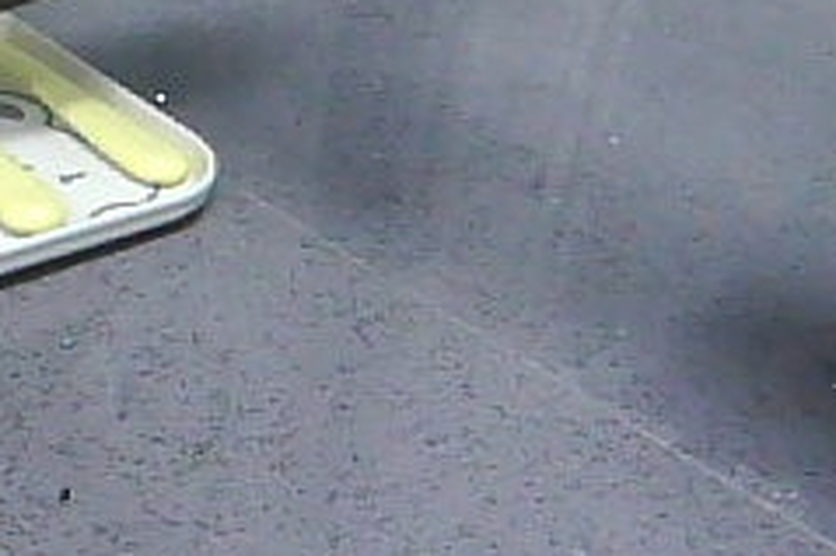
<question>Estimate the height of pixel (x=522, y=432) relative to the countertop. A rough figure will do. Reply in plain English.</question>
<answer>It's 0 cm up.</answer>
